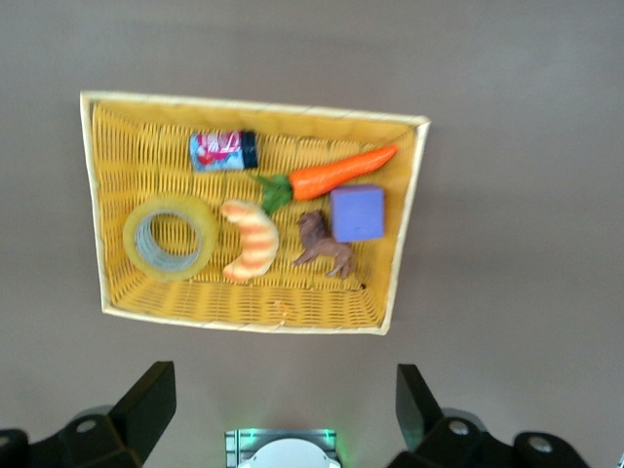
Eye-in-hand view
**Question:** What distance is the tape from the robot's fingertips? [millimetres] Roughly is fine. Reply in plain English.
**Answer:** I estimate 384 mm.

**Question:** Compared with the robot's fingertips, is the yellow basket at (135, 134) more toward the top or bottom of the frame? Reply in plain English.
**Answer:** The yellow basket at (135, 134) is nearer the top of the frame than the robot's fingertips.

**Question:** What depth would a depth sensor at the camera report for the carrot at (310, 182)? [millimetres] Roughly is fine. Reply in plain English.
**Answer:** Around 471 mm.

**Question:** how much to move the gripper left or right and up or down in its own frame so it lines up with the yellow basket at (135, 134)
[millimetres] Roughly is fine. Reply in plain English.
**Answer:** Aligning the claw with the yellow basket at (135, 134) in the end effector's frame takes 213 mm left and 151 mm up.

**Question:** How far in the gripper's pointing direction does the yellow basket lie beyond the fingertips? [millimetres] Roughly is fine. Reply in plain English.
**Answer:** About 332 mm.

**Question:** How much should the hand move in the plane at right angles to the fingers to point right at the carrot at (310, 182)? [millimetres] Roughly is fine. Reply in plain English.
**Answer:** The move is 9 mm right and 89 mm up.

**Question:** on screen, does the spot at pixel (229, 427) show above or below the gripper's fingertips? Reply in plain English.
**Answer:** The spot at pixel (229, 427) appears below the gripper's fingertips in the photo.

